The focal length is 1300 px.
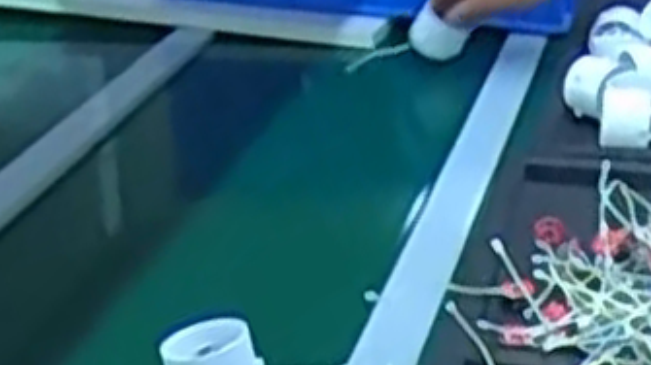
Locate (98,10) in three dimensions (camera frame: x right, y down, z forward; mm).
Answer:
(-264, -201, 1531)

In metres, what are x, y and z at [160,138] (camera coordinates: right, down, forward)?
(-0.158, -0.043, 1.263)

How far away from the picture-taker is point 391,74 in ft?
4.105

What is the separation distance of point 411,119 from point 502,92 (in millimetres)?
105

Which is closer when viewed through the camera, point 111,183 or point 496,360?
point 496,360

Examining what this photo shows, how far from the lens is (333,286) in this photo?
129.2 cm

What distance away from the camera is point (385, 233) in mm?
1308

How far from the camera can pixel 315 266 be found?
1268 millimetres

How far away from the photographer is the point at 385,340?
2.607ft

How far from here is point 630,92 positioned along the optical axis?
1028 mm

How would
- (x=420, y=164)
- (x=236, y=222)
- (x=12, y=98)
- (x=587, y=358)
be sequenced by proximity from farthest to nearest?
(x=12, y=98) > (x=420, y=164) > (x=236, y=222) > (x=587, y=358)

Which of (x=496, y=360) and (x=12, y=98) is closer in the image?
(x=496, y=360)

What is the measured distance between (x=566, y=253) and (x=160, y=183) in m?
0.566

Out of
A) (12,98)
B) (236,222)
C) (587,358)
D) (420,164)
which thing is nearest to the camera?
(587,358)

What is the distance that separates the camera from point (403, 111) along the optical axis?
1.258 meters

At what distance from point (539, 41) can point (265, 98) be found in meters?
0.287

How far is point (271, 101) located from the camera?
1.332 m

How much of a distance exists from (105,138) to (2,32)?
0.445 m

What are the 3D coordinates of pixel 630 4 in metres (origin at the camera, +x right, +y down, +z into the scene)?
(0.290, -0.169, 1.208)

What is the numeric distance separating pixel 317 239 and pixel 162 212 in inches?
8.44

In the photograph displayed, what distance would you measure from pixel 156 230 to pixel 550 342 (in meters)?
0.753

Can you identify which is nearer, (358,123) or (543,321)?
(543,321)

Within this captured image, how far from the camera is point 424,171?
51.52 inches
